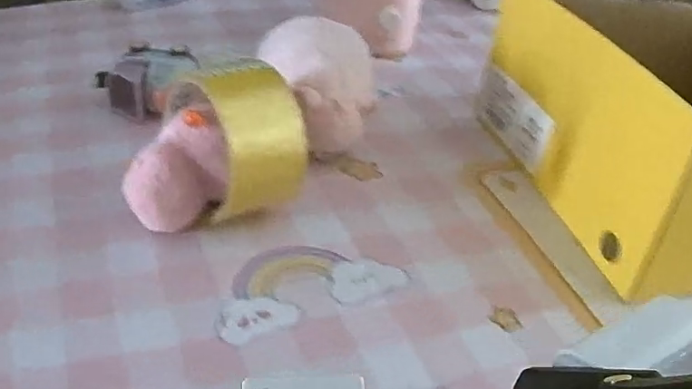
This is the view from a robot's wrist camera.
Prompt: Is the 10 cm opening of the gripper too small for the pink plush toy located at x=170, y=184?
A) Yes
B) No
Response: B

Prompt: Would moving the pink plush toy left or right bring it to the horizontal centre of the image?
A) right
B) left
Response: A

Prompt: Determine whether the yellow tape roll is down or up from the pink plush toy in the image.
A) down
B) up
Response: B

